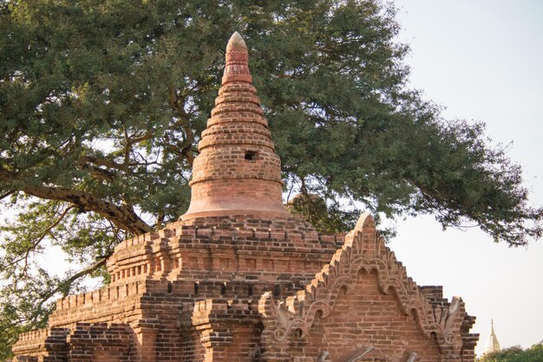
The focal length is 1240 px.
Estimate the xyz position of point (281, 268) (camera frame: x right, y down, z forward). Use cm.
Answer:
(17, 154, 2169)

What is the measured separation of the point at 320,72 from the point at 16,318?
10.7 meters

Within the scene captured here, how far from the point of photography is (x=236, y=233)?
21531 mm

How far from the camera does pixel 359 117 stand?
1315 inches

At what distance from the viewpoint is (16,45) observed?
3025 centimetres

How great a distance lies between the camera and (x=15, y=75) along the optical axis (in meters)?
30.4

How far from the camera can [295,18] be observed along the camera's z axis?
114ft

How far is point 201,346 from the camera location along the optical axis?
20.0m

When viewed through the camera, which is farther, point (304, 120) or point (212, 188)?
point (304, 120)

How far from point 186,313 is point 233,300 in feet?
3.21

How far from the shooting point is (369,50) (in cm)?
3506

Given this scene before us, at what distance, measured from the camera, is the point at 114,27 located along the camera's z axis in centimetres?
3180

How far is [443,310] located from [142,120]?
11.7 metres

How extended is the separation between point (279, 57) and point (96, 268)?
798 centimetres

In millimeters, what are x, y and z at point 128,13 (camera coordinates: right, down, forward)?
(-3657, -4301, 31703)

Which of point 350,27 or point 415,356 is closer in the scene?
point 415,356

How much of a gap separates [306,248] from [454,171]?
12542 millimetres

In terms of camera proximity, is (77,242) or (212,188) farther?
(77,242)

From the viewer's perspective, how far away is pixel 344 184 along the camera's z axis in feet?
104

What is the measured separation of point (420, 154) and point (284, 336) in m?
14.6

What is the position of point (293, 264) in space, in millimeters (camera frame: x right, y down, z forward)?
(389, 1474, 21781)
